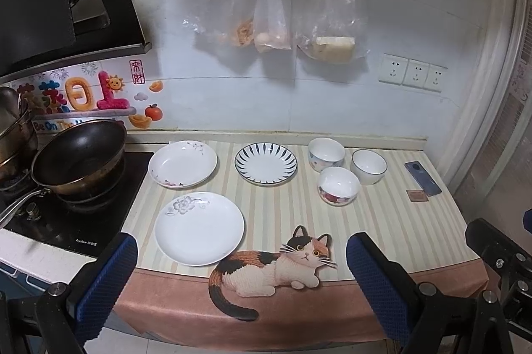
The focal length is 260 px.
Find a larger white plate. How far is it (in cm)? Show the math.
Position in the image: (200, 227)
Edge pixels: (155, 239), (243, 218)
Size in pixels = √((243 - 155)² + (239 - 218)²) = 90 px
Physical size ≈ 22.0 cm
Depth = focal length · physical size / size in pixels = 260 · 22.0 / 90 = 63.6 cm
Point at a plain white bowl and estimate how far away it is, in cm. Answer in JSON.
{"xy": [368, 165], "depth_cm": 72.9}
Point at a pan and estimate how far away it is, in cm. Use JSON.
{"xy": [74, 165], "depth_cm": 69.1}
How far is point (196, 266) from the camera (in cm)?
52.7
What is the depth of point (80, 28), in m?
0.537
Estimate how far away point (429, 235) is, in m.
0.543
